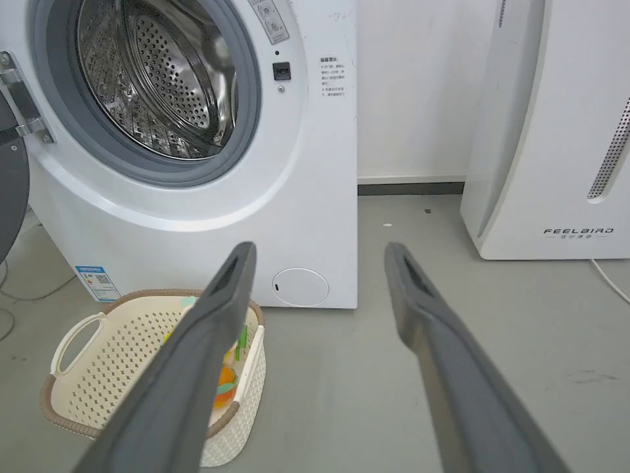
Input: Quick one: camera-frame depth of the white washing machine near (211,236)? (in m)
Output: 0.582m
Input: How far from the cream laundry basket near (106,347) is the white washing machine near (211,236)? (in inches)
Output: 10.1in
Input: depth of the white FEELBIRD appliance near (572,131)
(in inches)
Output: 21.8in
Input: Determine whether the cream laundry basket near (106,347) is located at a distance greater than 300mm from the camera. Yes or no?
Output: yes
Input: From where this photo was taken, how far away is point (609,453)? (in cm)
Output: 44.5cm
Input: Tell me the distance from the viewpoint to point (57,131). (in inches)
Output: 20.0in
